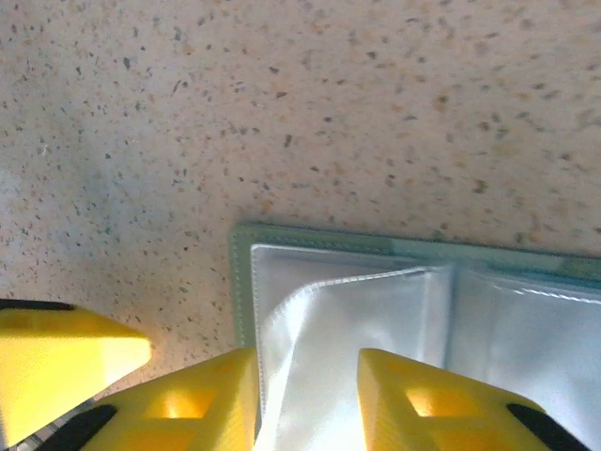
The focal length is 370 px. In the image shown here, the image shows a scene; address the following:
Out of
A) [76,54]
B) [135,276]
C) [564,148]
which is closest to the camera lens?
[564,148]

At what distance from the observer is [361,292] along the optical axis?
0.396ft

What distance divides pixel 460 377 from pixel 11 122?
219mm

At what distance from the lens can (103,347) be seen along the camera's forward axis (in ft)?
0.511

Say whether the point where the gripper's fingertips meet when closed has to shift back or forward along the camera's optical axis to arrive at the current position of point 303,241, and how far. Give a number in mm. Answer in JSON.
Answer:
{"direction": "forward", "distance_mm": 34}

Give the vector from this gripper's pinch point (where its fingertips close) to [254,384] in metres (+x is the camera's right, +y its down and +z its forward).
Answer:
(-0.013, 0.003, -0.005)

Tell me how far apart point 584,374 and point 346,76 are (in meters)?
0.106

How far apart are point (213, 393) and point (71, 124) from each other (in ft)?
0.481

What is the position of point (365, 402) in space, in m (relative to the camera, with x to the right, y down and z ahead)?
(0.014, 0.039, 0.083)

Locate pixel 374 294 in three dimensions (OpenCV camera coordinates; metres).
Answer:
(0.024, 0.021, 0.120)

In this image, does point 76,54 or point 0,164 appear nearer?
point 76,54

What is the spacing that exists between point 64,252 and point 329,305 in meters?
0.148

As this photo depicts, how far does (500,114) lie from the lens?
0.093m

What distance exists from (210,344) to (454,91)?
0.135 meters

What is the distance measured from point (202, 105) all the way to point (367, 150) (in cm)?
6.2

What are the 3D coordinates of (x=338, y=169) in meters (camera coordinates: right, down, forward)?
(0.011, -0.019, 0.115)

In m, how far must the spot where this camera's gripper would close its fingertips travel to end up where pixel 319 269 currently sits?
0.041

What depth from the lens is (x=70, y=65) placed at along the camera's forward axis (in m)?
0.151

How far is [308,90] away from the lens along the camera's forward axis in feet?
0.367

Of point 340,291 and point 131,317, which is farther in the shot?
point 131,317

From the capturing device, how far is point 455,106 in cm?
9.7

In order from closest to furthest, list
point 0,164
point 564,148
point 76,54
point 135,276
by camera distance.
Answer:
point 564,148
point 76,54
point 135,276
point 0,164

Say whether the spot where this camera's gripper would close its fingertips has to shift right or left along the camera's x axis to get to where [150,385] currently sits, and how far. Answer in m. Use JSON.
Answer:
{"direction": "left", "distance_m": 0.031}

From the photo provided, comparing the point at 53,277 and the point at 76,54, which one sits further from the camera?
the point at 53,277

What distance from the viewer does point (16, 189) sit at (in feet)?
0.630

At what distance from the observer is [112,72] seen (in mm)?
142

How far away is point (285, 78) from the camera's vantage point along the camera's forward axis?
11.4 cm
